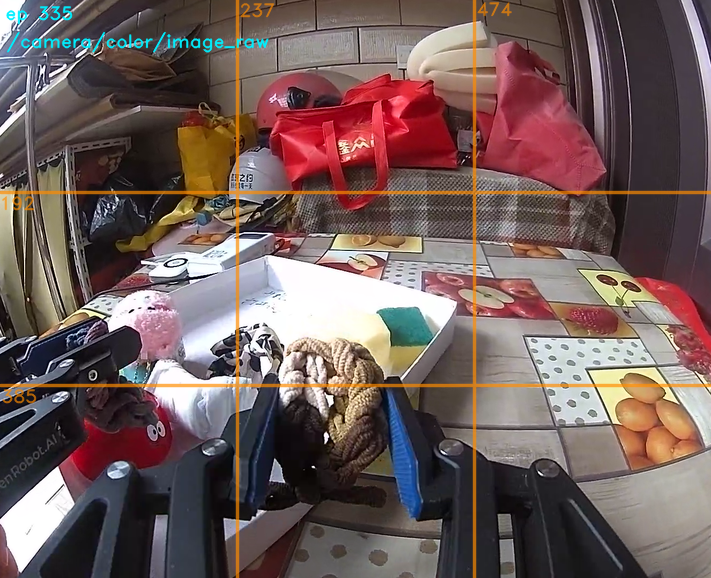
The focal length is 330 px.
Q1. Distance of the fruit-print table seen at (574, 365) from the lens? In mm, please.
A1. 252 mm

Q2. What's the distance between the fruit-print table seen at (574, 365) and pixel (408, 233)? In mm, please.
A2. 511 mm

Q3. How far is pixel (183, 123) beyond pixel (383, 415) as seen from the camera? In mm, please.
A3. 641 mm

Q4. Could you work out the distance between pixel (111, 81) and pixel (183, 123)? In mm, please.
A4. 255 mm

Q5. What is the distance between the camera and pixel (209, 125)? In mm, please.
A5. 806 mm

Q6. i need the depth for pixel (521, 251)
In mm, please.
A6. 526 mm

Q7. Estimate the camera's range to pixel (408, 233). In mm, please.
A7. 718 mm

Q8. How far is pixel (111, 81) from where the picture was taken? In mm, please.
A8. 542 mm

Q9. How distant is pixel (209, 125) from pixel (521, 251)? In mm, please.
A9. 860 mm

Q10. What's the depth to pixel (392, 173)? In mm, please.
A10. 674 mm

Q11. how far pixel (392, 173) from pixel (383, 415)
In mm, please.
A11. 643 mm

